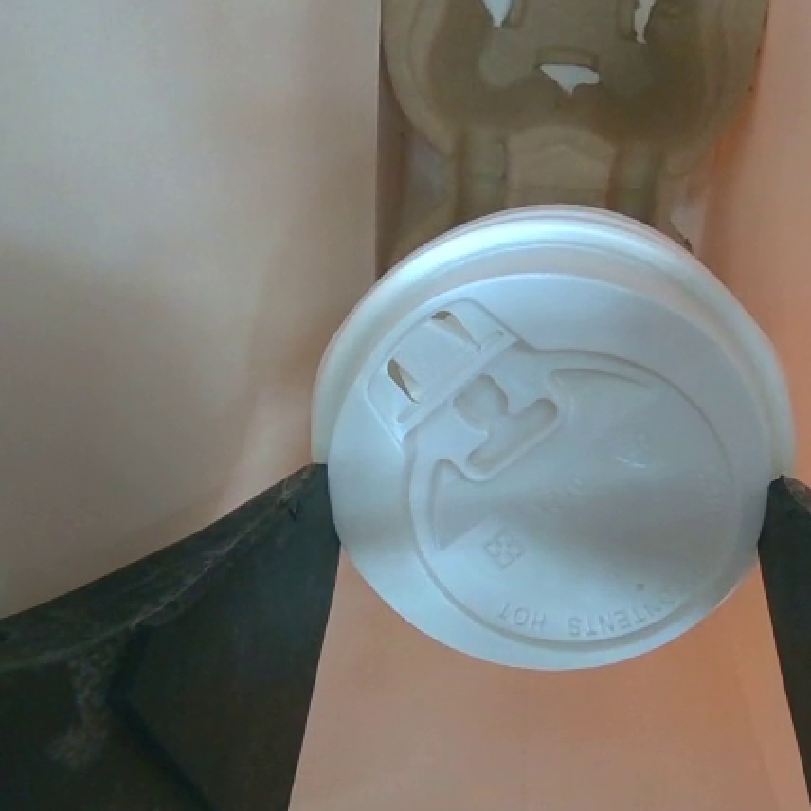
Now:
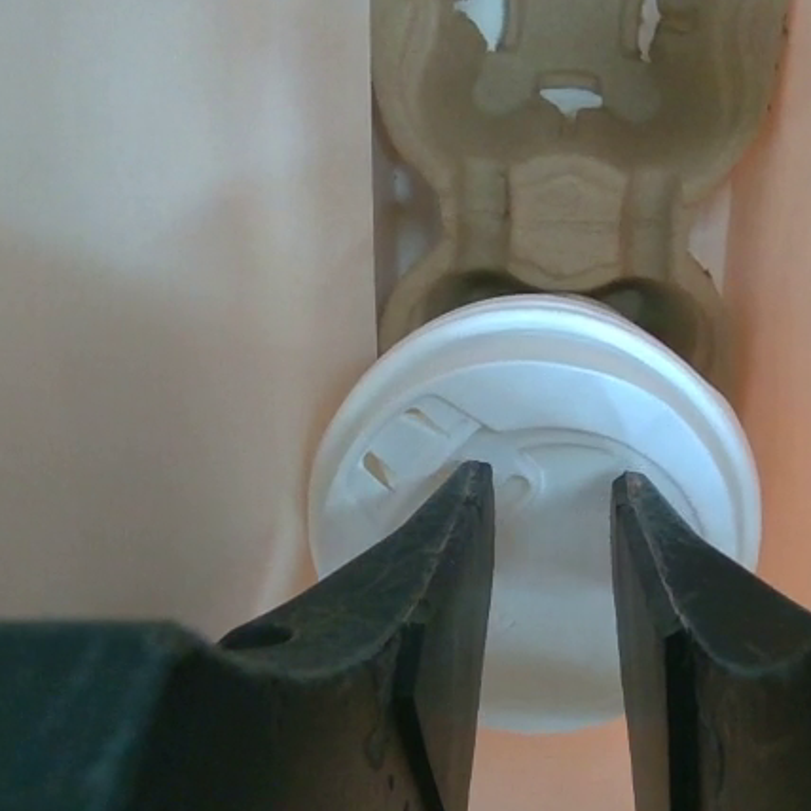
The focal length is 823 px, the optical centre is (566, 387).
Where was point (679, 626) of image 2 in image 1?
on the gripper
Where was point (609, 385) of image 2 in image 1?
moved
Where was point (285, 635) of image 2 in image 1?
on the gripper
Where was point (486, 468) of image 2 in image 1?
moved
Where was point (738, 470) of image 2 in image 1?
moved
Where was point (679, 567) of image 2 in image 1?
on the gripper
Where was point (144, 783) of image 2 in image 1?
on the gripper
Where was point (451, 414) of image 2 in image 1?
moved
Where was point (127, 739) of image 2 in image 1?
on the gripper
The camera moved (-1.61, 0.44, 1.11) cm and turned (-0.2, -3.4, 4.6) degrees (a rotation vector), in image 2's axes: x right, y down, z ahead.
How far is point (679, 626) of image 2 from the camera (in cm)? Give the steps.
In image 1: it moves with the camera, so can't triangulate
Depth ≈ 7.8 cm
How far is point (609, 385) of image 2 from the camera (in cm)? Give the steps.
In image 1: it moved, so can't triangulate
Depth ≈ 14.5 cm
